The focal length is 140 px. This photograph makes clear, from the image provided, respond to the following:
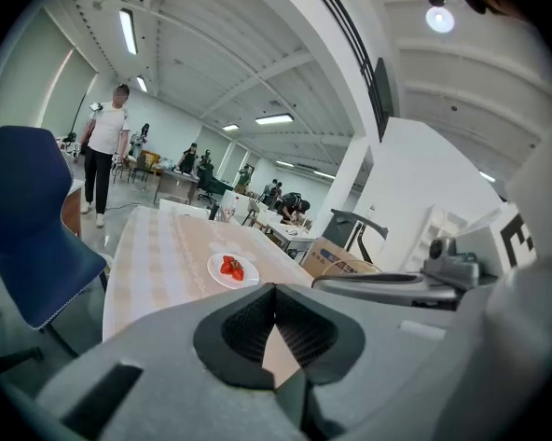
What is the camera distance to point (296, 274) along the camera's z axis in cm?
53.0

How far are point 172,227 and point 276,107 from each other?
10.899 feet

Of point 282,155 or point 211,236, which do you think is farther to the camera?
point 282,155

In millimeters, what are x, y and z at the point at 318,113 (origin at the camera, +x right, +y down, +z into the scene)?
(812, -2031, 2211)

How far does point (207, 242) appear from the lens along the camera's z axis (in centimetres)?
45.5

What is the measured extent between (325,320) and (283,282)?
421mm

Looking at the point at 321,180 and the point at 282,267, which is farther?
the point at 321,180

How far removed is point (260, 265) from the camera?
487 millimetres

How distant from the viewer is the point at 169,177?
247.6 cm

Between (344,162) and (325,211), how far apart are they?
878 mm

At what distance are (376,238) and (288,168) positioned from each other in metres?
4.123

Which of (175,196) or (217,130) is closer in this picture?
(175,196)

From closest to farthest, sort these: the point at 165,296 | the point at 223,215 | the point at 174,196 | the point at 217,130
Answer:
the point at 165,296, the point at 223,215, the point at 174,196, the point at 217,130

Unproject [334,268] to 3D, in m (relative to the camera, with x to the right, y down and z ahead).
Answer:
(0.477, 0.401, 1.081)

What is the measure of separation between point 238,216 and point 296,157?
9.595ft

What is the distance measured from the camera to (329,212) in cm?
204.7

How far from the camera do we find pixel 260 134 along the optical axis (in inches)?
171.59

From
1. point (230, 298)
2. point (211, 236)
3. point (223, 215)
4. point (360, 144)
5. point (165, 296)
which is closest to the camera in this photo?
point (230, 298)

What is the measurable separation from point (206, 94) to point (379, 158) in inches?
172.62

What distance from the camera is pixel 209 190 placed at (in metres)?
4.197

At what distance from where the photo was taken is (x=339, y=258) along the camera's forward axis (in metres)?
1.159

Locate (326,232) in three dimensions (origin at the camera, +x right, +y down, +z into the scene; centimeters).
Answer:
(61.0, 14.8, 163.5)

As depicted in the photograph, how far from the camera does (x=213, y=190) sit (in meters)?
4.369
